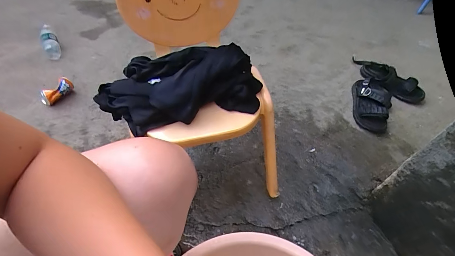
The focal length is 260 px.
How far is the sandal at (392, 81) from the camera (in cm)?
88.8
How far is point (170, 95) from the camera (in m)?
0.495
